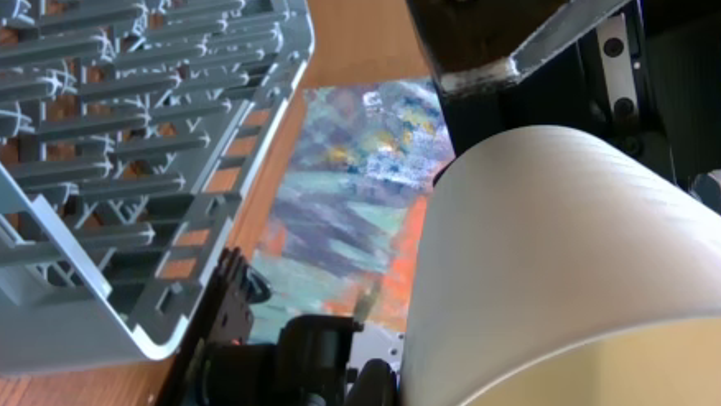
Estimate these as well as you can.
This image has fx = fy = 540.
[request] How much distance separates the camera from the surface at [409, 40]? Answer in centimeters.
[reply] 78.5
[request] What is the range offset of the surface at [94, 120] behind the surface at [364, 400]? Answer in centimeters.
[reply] 30.8
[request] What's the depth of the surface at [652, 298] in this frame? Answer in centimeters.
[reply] 6.0
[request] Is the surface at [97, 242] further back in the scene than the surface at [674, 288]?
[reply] Yes.
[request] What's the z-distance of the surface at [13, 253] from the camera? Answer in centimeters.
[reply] 27.3
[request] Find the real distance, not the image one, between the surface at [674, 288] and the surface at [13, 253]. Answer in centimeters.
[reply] 29.6
